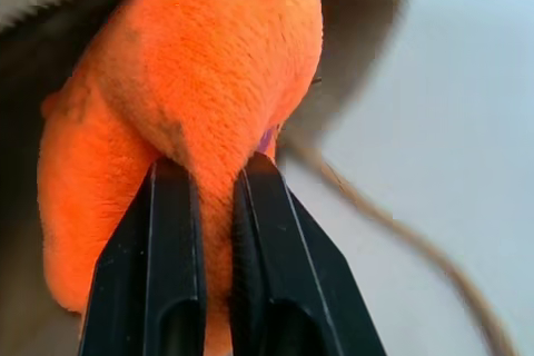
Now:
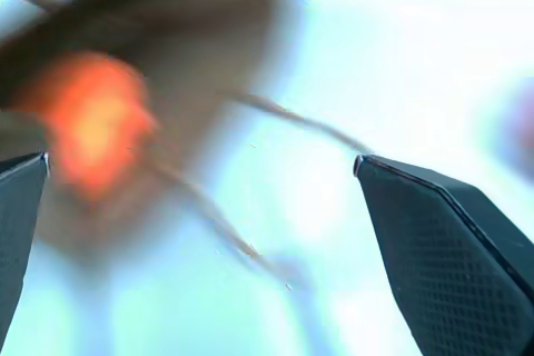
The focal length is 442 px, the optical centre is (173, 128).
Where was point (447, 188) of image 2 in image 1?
on the gripper
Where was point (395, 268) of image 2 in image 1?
on the gripper
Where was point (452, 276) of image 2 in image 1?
on the gripper
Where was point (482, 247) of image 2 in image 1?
on the gripper
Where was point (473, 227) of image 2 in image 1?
on the gripper
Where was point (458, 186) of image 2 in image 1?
on the gripper
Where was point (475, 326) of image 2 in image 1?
on the gripper
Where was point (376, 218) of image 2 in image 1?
on the gripper
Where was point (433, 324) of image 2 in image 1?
on the gripper
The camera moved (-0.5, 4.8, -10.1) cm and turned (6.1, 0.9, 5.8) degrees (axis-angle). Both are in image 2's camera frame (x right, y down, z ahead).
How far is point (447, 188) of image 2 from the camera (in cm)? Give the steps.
In image 1: it moves with the camera, so can't triangulate
Depth ~ 7.3 cm
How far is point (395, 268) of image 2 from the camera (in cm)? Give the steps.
In image 1: it moves with the camera, so can't triangulate
Depth ~ 8.6 cm
